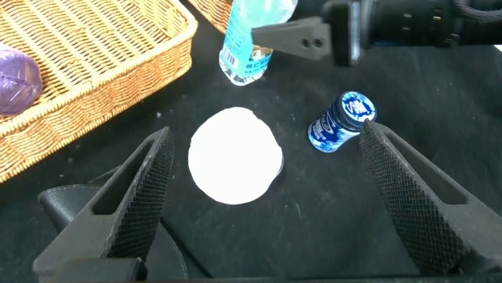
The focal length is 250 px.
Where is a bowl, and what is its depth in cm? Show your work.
Pixel: (234, 156)
Opposite edges: (201, 124), (266, 190)
Size in pixels = √((266 − 201)² + (190 − 124)²) = 93 px
Real size ≈ 10.3 cm
Distance = focal length × real size / size in pixels = 250 × 10.3 / 93 = 27.7 cm
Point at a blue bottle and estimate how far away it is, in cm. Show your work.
Pixel: (340, 122)
Opposite edges: (315, 147), (367, 98)
Size in pixels = √((367 − 315)² + (147 − 98)²) = 71 px
Real size ≈ 8.8 cm
Distance = focal length × real size / size in pixels = 250 × 8.8 / 71 = 31.0 cm
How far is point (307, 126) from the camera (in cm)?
35.0
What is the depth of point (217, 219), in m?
0.268
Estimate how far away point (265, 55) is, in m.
0.312
